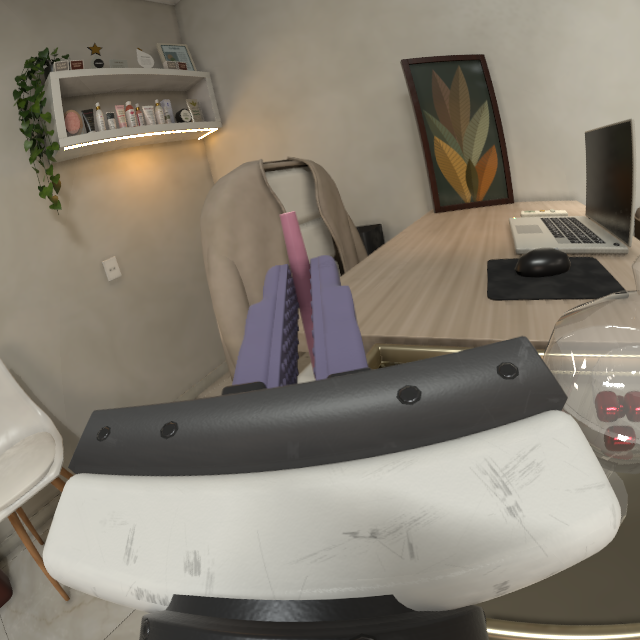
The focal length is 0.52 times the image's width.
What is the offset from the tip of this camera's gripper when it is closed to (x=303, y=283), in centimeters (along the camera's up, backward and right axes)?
(-0.3, 0.7, 0.0)

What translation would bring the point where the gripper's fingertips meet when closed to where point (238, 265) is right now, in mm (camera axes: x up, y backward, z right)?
(100, -550, -170)

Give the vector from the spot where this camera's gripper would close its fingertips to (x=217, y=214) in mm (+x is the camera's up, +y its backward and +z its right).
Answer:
(208, -513, -213)

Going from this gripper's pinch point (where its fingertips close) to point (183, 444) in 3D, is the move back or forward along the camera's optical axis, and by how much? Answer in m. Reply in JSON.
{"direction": "back", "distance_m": 0.091}

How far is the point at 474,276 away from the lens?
48.8 cm

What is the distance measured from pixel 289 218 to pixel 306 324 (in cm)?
4.9

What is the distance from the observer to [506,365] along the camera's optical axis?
0.058m

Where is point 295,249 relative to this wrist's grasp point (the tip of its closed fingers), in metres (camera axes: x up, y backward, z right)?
(0.011, 0.012, -0.003)

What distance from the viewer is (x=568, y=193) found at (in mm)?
1021

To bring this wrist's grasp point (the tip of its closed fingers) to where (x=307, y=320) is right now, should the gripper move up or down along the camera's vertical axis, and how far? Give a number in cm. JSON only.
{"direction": "down", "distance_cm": 1.9}

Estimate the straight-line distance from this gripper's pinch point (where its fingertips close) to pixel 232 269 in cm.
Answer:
57.3

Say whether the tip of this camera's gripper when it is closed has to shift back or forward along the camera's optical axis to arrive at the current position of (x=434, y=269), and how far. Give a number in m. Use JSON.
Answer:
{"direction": "forward", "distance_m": 0.412}

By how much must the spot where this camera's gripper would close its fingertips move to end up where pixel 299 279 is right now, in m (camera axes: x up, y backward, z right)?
(-0.001, 0.007, -0.002)

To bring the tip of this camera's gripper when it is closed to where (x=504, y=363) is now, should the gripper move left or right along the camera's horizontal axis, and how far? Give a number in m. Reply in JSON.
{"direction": "right", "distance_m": 0.044}

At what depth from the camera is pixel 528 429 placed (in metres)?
0.046

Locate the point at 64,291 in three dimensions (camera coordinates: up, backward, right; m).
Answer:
(0.129, -1.191, -1.160)

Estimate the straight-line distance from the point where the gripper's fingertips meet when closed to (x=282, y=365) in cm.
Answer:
6.5

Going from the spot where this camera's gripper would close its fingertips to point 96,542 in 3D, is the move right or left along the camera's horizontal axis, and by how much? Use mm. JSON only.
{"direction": "left", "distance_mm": 35}
